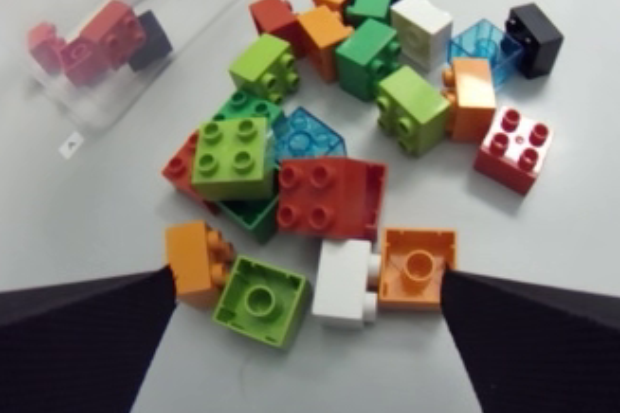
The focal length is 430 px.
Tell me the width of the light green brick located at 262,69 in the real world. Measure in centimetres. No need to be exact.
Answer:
3 centimetres
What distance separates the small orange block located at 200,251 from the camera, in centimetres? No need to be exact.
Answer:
18 centimetres
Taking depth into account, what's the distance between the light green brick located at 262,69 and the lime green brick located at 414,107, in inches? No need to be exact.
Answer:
3 inches
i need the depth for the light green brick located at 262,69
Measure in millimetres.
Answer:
218 millimetres
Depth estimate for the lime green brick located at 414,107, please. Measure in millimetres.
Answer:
192 millimetres
